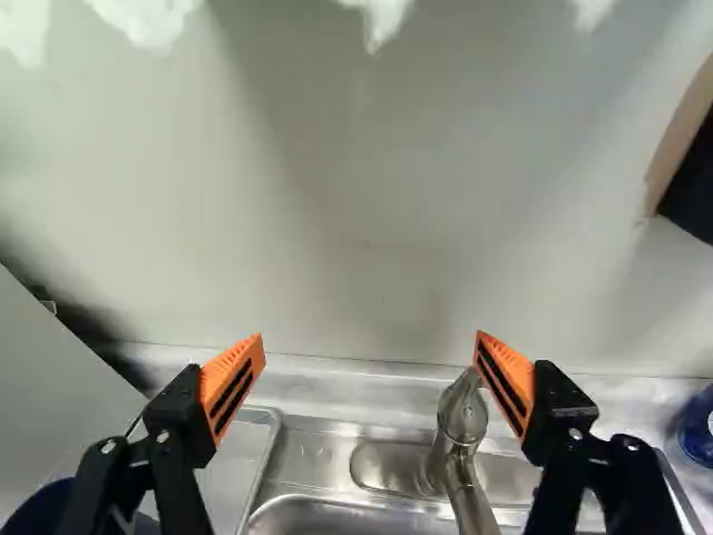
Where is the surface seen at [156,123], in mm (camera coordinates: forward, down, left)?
(225, -133, 180)

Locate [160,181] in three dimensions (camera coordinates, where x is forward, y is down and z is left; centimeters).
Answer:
(25.9, -9.5, 20.1)

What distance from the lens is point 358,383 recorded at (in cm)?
40.2

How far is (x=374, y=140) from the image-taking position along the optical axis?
0.214 metres

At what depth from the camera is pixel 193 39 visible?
18.5 centimetres

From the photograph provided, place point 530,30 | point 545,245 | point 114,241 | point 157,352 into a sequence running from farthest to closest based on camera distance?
point 157,352
point 114,241
point 545,245
point 530,30

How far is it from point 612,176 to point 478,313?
0.177 meters

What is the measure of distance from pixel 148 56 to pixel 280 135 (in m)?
0.108

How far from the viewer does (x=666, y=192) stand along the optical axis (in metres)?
0.210

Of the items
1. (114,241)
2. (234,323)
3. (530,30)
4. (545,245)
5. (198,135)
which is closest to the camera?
(530,30)

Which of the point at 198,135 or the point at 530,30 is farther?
the point at 198,135

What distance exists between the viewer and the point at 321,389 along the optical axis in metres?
0.421

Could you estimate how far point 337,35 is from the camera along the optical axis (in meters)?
0.175

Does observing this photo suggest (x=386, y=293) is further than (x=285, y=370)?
No

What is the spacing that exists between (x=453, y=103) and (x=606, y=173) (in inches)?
5.34

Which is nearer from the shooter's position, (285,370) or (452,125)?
(452,125)

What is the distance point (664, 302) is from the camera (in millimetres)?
278

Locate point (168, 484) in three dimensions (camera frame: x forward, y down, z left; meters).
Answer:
(0.088, 0.069, 0.067)

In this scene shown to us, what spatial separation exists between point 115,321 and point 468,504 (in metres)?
0.542

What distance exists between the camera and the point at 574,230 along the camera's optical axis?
0.241 metres

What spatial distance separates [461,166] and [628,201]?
5.67 inches

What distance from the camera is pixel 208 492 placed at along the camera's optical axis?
362mm

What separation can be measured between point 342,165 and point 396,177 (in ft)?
0.154
